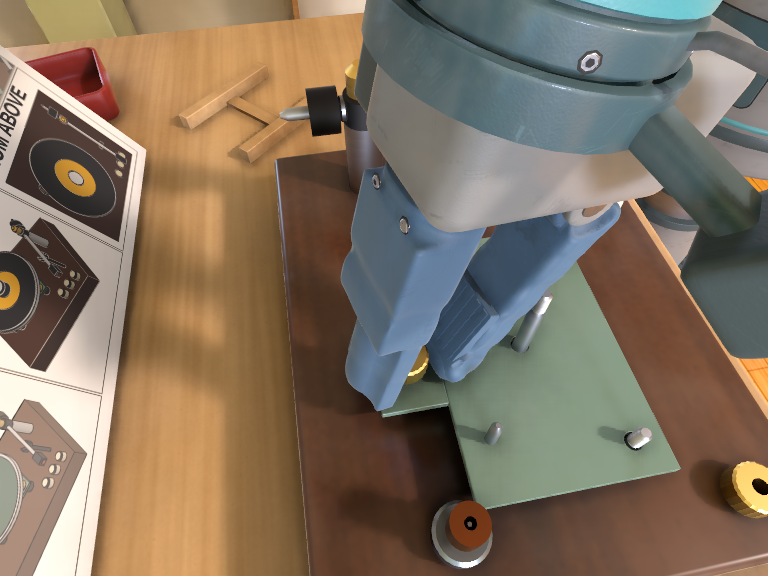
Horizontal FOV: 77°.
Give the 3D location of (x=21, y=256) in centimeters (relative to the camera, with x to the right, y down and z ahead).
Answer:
(-19.3, -1.7, 25.8)

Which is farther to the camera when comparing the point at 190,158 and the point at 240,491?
the point at 190,158

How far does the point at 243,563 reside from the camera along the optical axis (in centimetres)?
23.0

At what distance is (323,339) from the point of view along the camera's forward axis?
251mm

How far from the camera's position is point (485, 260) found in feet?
0.64

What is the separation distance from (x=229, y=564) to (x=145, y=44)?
0.48m

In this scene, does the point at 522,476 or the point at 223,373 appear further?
the point at 223,373

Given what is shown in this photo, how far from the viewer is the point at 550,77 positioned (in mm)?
80

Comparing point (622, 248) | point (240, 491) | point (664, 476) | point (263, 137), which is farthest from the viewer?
point (263, 137)

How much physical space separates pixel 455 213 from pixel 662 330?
0.653 feet

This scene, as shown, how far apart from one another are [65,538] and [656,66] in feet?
0.92

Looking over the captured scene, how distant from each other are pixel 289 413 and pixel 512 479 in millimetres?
129

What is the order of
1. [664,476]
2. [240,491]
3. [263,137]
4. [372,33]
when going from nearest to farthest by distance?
1. [372,33]
2. [664,476]
3. [240,491]
4. [263,137]

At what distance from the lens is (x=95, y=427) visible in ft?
0.83

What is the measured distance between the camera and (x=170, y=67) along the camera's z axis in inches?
18.06

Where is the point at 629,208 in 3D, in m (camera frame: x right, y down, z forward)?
(0.153, -0.050, 0.302)

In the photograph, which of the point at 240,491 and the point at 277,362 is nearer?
the point at 240,491

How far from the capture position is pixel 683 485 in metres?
0.21

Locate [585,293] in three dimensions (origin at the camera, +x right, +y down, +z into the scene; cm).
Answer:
(10.2, 0.3, 24.5)

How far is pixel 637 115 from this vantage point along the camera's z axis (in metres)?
0.09

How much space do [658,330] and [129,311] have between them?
12.22 inches

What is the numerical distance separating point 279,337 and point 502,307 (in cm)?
15.6

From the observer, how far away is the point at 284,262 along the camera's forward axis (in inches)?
11.06
